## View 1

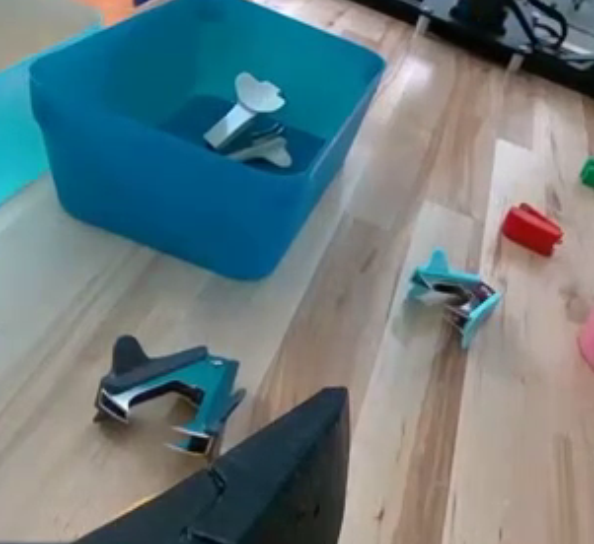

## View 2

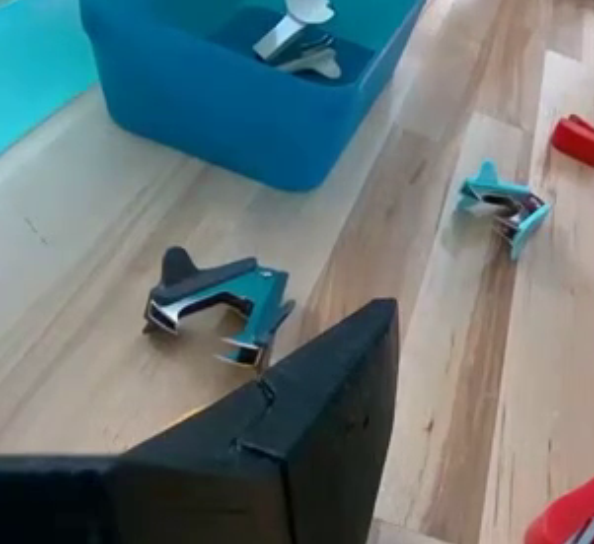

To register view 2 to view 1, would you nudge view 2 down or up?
Down.
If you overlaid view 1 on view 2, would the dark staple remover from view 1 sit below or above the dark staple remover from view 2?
Below.
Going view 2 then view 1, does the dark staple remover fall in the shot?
Yes.
